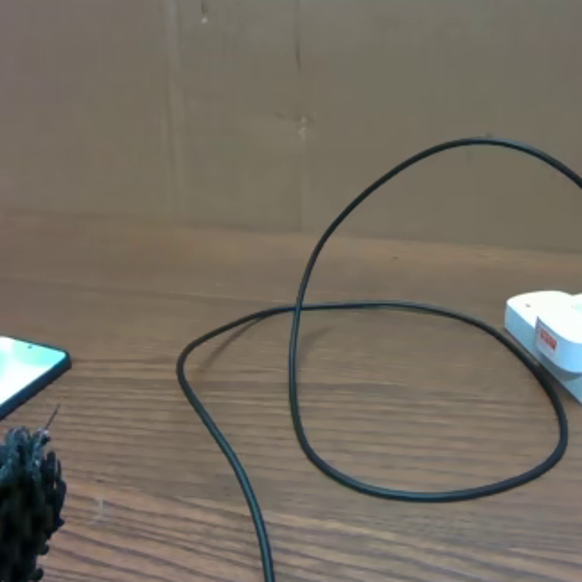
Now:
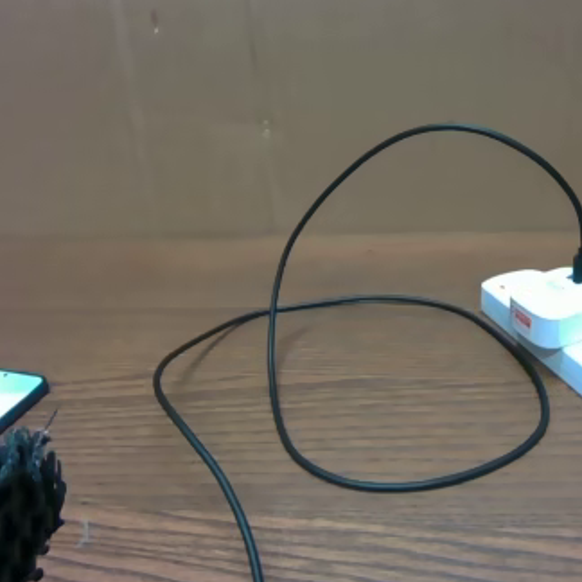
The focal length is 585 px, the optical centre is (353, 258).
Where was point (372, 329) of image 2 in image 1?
[394, 336]
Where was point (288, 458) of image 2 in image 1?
[303, 457]
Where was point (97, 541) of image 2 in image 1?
[111, 520]
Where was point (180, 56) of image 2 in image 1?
[225, 48]
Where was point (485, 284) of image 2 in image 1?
[511, 302]
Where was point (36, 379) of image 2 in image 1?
[59, 354]
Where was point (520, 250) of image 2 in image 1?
[548, 271]
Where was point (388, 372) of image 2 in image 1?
[408, 380]
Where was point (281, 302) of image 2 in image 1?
[305, 301]
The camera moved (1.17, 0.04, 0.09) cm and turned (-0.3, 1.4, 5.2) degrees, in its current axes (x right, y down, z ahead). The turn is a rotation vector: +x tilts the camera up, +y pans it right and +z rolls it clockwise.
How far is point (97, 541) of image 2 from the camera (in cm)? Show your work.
In image 1: (111, 520)
Lens distortion: small
Without the rotation = (111, 520) rotated by (0.3, -1.4, -5.2) degrees = (120, 541)
Parallax in x = 120 − 97 = 23 px
Pixels from centre = 120 − 353 = -233 px
Depth = (focal length × move right − pixels from centre × move ahead) / parallax = (585 × 1.17 − (-233) × 0.09) / 23 = (684.45 − (-20.97)) / 23 = 705.42 / 23 = 30.7 cm
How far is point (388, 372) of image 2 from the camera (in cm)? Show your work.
In image 1: (408, 380)
Lens distortion: small
Without the rotation = (408, 380) rotated by (0.3, -1.4, -5.2) degrees = (404, 372)
Parallax in x = 404 − 388 = 16 px
Pixels from centre = 404 − 353 = 51 px
Depth = (focal length × move right − pixels from centre × move ahead) / parallax = (585 × 1.17 − 51 × 0.09) / 16 = (684.45 − 4.59) / 16 = 679.86 / 16 = 42.5 cm
